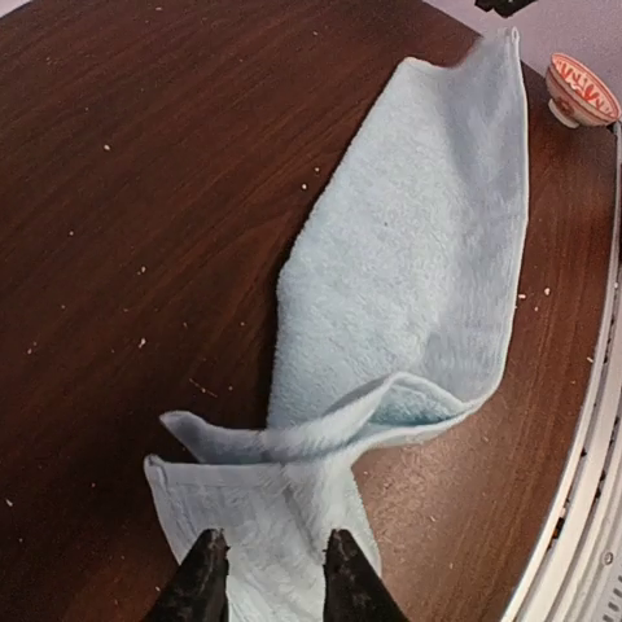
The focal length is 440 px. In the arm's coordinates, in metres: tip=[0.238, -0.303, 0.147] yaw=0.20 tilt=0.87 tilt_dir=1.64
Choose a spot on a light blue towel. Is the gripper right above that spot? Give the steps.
Light blue towel: at (398, 279)
Spot straight below the gripper: (239, 530)
Offset right in the picture ≈ 0.102 m
Offset up in the picture ≈ 0.154 m
Picture right, in the arm's axes = (cos(yaw), sin(yaw)) = (cos(0.20), sin(0.20)) = (0.980, 0.199)
Picture up, in the arm's axes = (-sin(yaw), cos(yaw)) = (-0.199, 0.980)
Move = offset right × picture right + offset up × picture up = 0.102 × (0.980, 0.199) + 0.154 × (-0.199, 0.980) = (0.069, 0.171) m
Target = tip + move = (0.238, -0.303) + (0.069, 0.171) = (0.307, -0.132) m
Length of the move = √(0.069² + 0.171²) = 0.184 m
Lined up (within 0.02 m)? 0.184 ≥ 0.02, so no
